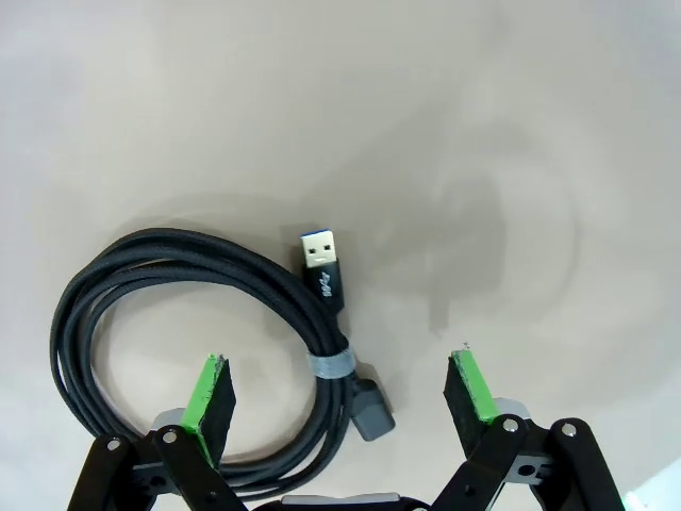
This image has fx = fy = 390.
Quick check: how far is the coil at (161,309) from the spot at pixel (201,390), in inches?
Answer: 2.2
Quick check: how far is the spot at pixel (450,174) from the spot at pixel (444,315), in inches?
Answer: 2.5
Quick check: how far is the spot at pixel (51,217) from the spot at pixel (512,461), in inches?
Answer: 7.7
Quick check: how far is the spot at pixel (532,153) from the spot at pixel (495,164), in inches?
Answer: 0.8
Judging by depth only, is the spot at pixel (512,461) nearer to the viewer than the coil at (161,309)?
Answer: yes
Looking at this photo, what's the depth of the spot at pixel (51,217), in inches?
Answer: 5.5
